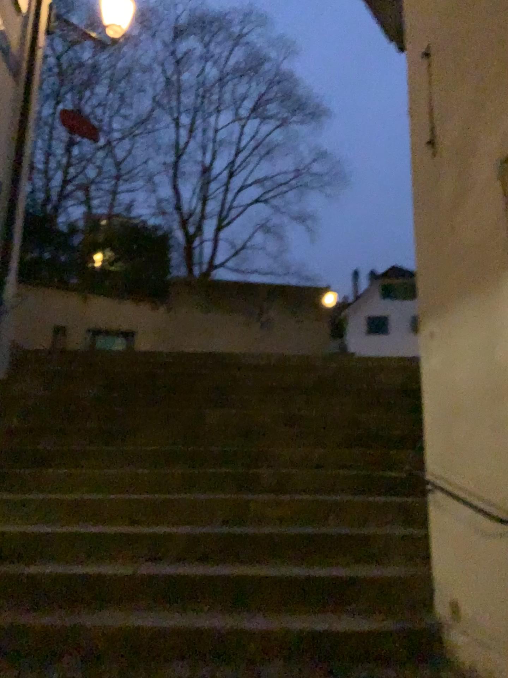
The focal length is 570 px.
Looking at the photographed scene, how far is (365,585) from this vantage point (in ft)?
10.7

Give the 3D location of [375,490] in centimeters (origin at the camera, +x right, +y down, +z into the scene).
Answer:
(91, 117, 421)

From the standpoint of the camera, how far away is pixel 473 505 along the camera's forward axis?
2533mm

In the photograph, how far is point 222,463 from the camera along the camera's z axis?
4.50 metres

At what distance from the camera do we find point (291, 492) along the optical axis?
4.14 metres

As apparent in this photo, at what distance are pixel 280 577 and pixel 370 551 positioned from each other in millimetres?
612

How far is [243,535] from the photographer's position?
145 inches

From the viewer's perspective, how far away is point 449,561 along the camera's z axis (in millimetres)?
2713

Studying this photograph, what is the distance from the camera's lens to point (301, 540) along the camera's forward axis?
12.0 ft

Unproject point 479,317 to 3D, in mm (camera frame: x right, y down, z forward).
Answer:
(1031, -63, 2600)

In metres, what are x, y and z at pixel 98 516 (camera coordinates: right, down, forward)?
(-1.03, 1.22, 3.77)

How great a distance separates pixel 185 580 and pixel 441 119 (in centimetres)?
291

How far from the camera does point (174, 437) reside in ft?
16.2

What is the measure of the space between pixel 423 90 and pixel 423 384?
1.72m

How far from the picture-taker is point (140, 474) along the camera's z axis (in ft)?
14.1

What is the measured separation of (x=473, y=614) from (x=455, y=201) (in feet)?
6.28

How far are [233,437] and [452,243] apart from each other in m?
2.80

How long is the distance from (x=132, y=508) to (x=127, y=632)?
3.75ft
